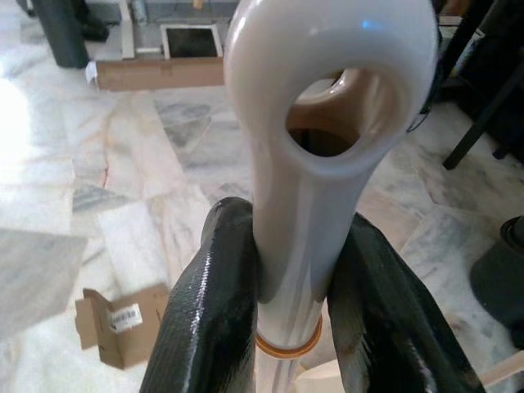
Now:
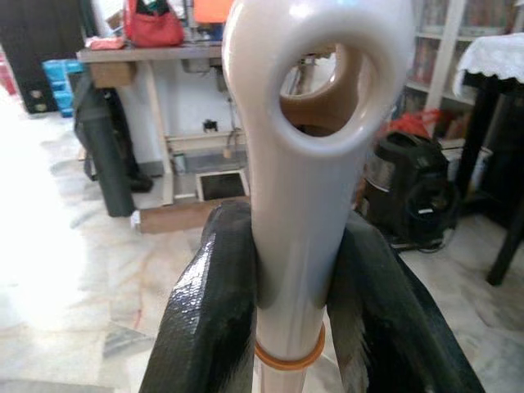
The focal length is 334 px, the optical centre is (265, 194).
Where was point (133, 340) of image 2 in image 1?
[102, 197]
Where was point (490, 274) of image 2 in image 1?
[447, 159]
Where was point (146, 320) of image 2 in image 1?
[114, 179]
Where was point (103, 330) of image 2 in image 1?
[69, 186]
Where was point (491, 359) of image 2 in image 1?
[430, 229]
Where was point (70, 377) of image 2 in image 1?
[40, 227]
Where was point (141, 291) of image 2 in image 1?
[105, 151]
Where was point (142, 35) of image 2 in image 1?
out of view
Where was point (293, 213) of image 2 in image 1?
moved
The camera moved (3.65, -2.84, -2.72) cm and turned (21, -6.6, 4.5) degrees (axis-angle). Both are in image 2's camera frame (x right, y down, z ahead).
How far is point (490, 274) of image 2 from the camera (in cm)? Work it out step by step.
In image 1: (447, 159)
Lens distortion: small
Corrected for the turn = (447, 159) rotated by (-21, 6.6, -4.5) degrees = (507, 268)
Disparity in x = 507 − 490 = 17 px
Pixels from centre = 507 − 265 = 242 px
Depth = (focal length × move right − pixels from centre × move ahead) / disparity = (334 × 3.65 − 242 × (-2.72)) / 17 = (1219.1 − (-658.24)) / 17 = 1877.34 / 17 = 110.4 cm
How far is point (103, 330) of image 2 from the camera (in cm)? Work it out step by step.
In image 1: (69, 186)
Lens distortion: small
Corrected for the turn = (69, 186) rotated by (-21, 6.6, -4.5) degrees = (112, 324)
Disparity in x = 112 − 103 = 9 px, too small to triangulate
Estimated depth ≈ 98.5 cm
